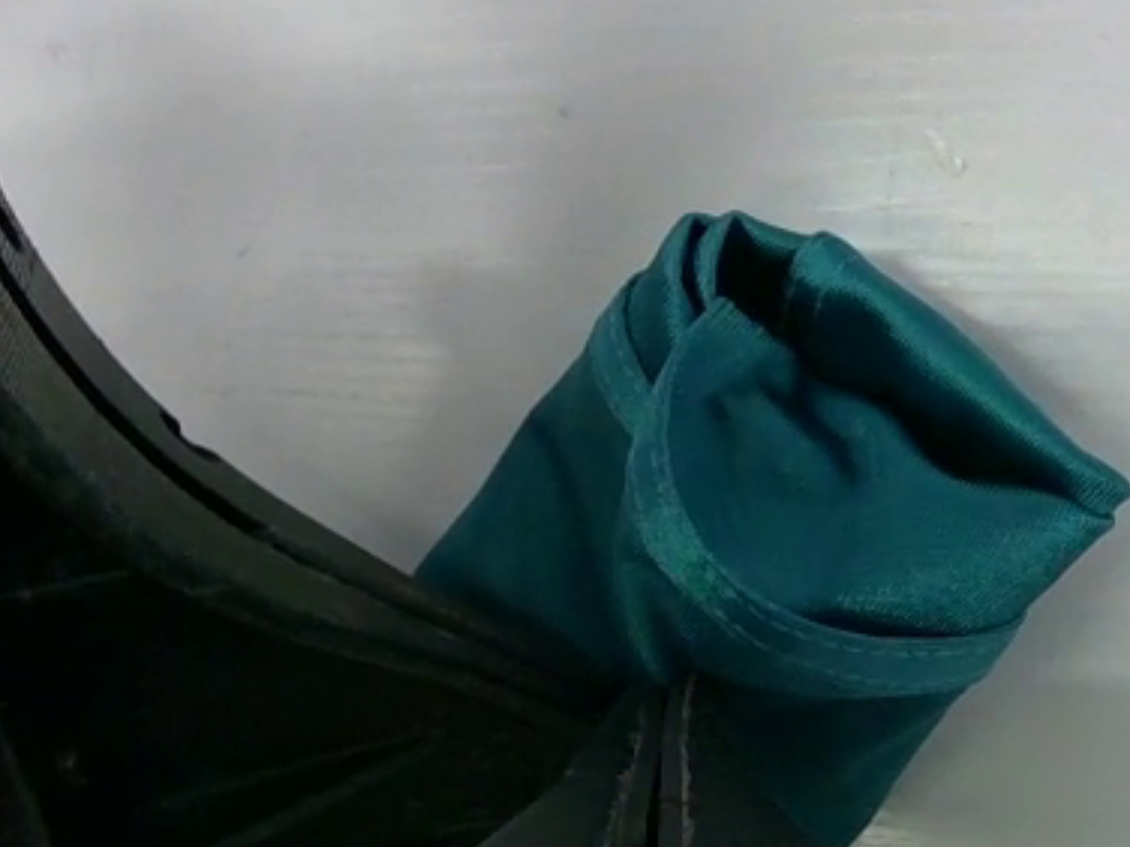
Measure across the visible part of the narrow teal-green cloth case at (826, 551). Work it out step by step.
Actual span: about 7.1 cm
Edges: (573, 366), (987, 669)
Span in pixels = sqrt((987 - 573)^2 + (669 - 366)^2) = 513 px
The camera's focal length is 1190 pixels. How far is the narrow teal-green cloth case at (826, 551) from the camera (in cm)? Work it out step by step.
Depth = focal length * actual span / span in pixels = 1190 * 7.1 / 513 = 16.5 cm
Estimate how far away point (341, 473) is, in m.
0.210
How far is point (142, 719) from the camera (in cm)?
13.3
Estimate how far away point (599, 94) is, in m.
0.185
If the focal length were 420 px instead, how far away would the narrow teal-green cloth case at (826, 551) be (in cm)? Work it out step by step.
Depth = focal length * actual span / span in pixels = 420 * 7.1 / 513 = 5.8 cm
